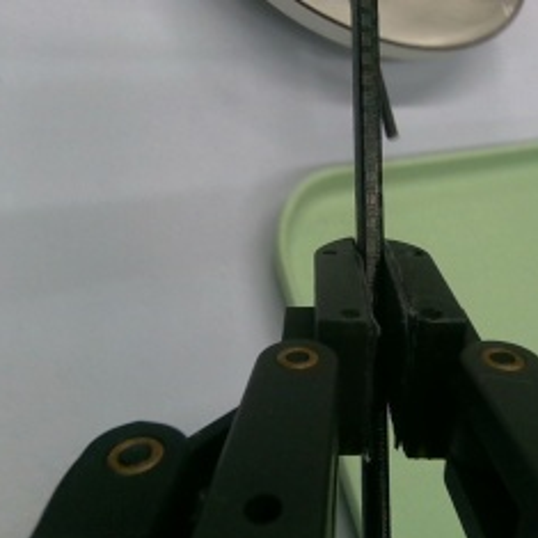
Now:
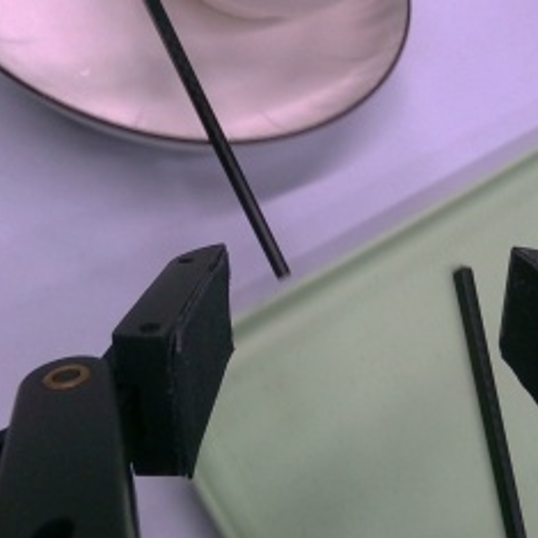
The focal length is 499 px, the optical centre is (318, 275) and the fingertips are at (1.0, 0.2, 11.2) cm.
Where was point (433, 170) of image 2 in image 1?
[510, 133]
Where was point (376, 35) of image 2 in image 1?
[491, 7]
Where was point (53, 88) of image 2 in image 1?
out of view
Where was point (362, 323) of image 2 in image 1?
[428, 221]
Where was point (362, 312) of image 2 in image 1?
[429, 213]
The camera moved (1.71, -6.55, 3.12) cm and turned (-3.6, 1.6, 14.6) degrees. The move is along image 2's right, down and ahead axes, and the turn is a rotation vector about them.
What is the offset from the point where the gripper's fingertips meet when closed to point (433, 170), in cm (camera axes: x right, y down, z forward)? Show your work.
Same point in image 1: (510, 133)
Lens distortion: small
With the camera's turn undone = (510, 133) rotated by (3.6, -1.6, -14.6) degrees = (452, 57)
Shift in y = 57 - 170 = -113 px
Pixels from centre = 57 - 275 = -218 px
Depth = (focal length × move down - pixels from centre × move ahead) / shift = (499 × (-6.55) - (-218) × 3.12) / (-113) = (-3268.45 - (-680.16)) / (-113) = -2588.29 / (-113) = 22.9 cm
Right of the camera = (x - centre x) × depth / focal length = (433 - 318) × 22.9 / 499 = 5.3 cm
Down from the camera = (y - centre y) × depth / focal length = (170 - 275) × 22.9 / 499 = -4.8 cm
From the fingertips = (right, down, depth) - fingertips = (5.3, -4.8, 22.9) - (1.0, 0.2, 11.2) = (4.3, -5.0, 11.7) cm
Would the fingertips close on that exact spot? no
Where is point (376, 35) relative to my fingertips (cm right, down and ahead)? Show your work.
Same point in image 1: (491, 7)
Lens distortion: small
With the camera's turn undone = (491, 7) rotated by (3.6, -1.6, -14.6) degrees = (403, -67)
Shift in y = -67 - 35 = -102 px
Pixels from centre = -67 - 275 = -342 px
Depth = (focal length × move down - pixels from centre × move ahead) / shift = (499 × (-6.55) - (-342) × 3.12) / (-102) = (-3268.45 - (-1067.04)) / (-102) = -2201.41 / (-102) = 21.6 cm
Right of the camera = (x - centre x) × depth / focal length = (376 - 318) × 21.6 / 499 = 2.5 cm
Down from the camera = (y - centre y) × depth / focal length = (35 - 275) × 21.6 / 499 = -10.4 cm
From the fingertips = (right, down, depth) - fingertips = (2.5, -10.4, 21.6) - (1.0, 0.2, 11.2) = (1.5, -10.6, 10.4) cm
Would the fingertips close on that exact spot? no
